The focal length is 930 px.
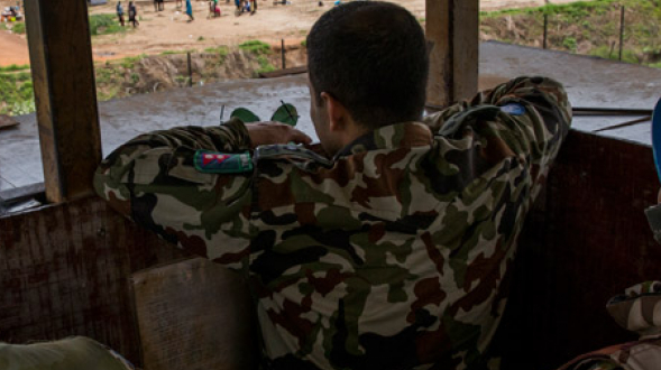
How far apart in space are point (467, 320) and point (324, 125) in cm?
62

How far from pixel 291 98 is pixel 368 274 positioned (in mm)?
1890

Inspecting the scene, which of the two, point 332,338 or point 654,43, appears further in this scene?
point 654,43

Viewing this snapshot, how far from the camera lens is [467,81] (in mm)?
3502

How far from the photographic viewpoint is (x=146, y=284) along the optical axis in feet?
8.85

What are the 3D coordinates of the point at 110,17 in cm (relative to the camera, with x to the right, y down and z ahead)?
(-950, -724, 3984)

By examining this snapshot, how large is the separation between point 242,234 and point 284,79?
92.0 inches

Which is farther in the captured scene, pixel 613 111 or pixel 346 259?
pixel 613 111

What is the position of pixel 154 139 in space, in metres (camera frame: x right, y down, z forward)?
(-0.44, -0.11, 2.30)

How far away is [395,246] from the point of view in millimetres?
2242

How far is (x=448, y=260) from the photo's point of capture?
2.30 m

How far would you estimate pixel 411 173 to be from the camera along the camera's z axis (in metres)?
2.22

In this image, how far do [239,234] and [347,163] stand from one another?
309mm

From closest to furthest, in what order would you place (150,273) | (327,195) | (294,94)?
(327,195), (150,273), (294,94)

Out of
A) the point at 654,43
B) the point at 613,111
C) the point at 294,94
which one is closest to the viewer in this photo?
the point at 613,111

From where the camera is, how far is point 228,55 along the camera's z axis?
29476 millimetres

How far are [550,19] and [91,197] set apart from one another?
3091 cm

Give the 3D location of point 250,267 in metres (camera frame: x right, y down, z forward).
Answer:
(-0.20, 0.20, 2.29)

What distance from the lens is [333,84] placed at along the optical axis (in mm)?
2369

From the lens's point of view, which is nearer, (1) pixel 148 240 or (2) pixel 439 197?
(2) pixel 439 197

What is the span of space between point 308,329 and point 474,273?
44cm

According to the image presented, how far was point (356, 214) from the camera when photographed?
7.23ft

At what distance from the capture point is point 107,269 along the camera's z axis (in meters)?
2.67
